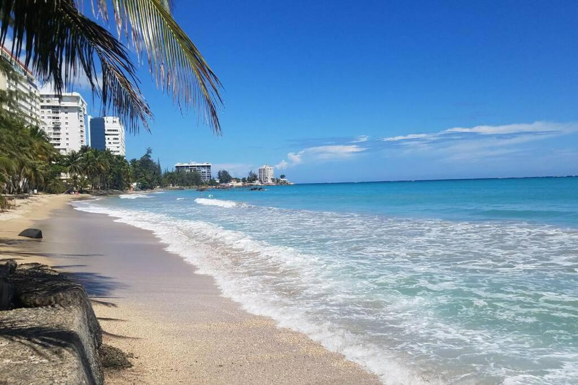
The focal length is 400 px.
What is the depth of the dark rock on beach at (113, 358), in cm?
321.3
